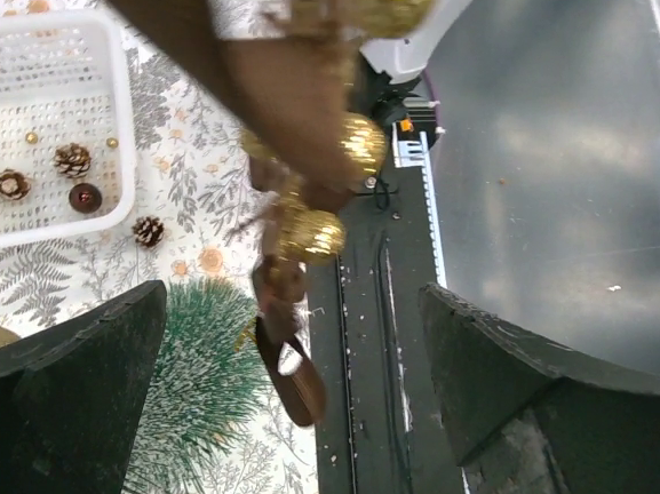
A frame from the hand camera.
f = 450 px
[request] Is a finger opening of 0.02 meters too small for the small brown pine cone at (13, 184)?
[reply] Yes
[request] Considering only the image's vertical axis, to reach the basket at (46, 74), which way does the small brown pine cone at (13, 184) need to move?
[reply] Up
